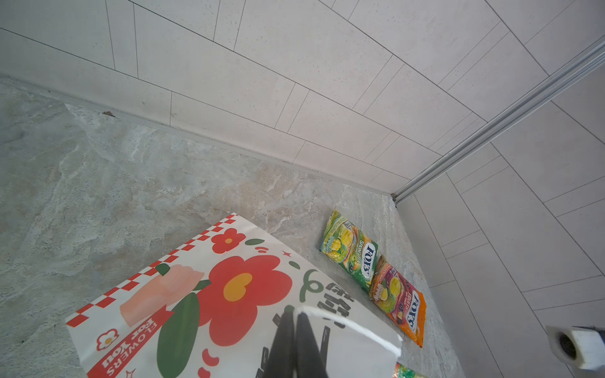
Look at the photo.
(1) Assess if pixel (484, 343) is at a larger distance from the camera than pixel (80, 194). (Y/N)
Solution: Y
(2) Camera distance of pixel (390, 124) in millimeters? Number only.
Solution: 575
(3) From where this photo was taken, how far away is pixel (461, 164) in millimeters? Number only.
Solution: 668
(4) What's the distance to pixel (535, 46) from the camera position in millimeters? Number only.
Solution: 449
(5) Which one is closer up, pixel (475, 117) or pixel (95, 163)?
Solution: pixel (95, 163)
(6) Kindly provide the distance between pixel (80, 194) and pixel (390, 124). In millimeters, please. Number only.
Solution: 677
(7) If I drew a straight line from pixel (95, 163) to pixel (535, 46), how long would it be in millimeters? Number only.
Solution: 900
